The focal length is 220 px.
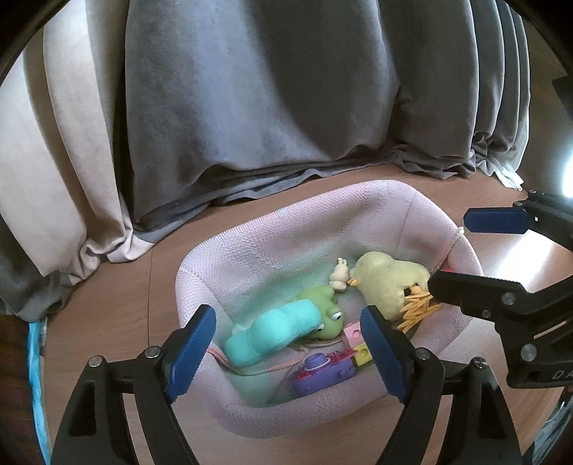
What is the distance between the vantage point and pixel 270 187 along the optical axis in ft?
1.291

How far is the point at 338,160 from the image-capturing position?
1.311 ft

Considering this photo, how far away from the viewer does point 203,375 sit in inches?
4.20

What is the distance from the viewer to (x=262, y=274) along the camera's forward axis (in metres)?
0.190

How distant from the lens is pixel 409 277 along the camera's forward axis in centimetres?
15.5

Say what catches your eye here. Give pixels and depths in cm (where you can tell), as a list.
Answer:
- teal plush (272, 332): 13.0 cm
- yellow chick plush (386, 282): 15.8 cm
- blue strip (35, 375)
- green frog (322, 307)
- pink fabric basket (322, 214): 18.4 cm

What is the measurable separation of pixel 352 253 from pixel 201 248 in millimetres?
148

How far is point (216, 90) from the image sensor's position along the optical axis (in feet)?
0.691

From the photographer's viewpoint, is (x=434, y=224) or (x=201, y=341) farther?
(x=434, y=224)

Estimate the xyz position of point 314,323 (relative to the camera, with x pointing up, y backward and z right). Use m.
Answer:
(-0.054, -0.154, 0.020)

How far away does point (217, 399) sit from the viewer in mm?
99

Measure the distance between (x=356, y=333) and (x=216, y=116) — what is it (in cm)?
29.5

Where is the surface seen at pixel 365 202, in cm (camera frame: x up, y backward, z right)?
(4.2, -19.1, 7.2)

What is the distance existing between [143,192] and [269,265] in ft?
0.798

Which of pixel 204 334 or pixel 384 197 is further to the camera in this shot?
pixel 384 197

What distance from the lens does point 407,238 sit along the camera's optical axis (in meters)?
0.192

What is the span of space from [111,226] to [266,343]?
0.343 meters

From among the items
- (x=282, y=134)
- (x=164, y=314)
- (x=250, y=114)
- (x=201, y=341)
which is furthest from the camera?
(x=282, y=134)
